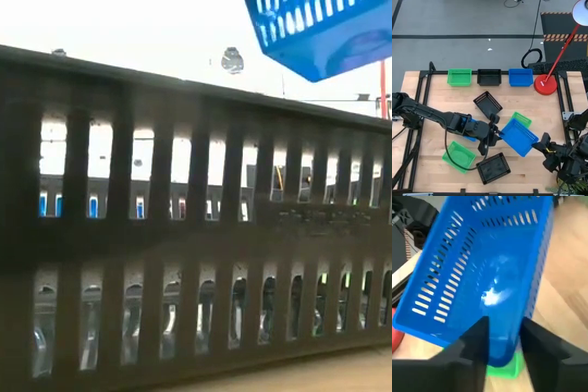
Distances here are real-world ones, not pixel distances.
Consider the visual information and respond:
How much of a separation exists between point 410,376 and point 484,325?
57 mm

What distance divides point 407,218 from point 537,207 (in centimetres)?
34.0

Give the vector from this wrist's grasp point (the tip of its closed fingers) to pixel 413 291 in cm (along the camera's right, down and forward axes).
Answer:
(-8.1, -2.2, 5.5)

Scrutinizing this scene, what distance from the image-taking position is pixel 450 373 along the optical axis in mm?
38

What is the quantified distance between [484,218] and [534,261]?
4.76 inches

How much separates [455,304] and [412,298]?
0.150ft

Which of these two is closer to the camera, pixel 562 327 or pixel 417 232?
pixel 562 327

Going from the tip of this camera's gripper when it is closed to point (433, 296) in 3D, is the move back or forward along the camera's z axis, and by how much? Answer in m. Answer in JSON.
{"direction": "forward", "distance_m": 0.071}

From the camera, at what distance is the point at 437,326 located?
18.1cm

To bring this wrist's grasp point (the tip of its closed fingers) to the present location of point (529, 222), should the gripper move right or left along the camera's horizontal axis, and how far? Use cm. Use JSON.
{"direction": "right", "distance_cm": 3.2}

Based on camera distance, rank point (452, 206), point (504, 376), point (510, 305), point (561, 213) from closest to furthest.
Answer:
point (510, 305)
point (452, 206)
point (504, 376)
point (561, 213)

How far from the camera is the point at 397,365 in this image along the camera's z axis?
36mm

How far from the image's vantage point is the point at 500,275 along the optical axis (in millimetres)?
185

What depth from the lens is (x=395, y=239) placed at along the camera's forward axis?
286.9cm

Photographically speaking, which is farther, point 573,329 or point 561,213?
point 561,213

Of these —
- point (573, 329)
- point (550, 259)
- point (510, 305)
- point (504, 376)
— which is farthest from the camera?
point (550, 259)

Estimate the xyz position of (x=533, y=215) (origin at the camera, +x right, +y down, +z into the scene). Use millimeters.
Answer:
(44, -80, 179)

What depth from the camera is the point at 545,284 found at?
33.8cm

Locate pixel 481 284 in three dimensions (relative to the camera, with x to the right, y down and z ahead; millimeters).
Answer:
(-9, -10, 189)

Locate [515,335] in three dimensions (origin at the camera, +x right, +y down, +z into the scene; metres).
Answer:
(0.014, 0.022, 0.095)

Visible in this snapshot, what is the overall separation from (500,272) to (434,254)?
0.231ft

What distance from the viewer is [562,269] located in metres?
0.34

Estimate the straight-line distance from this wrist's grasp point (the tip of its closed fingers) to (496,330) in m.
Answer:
0.05

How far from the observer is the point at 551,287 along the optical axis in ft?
1.08

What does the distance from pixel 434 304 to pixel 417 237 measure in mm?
317

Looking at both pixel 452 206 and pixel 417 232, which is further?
pixel 417 232

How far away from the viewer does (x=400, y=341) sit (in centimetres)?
47.8
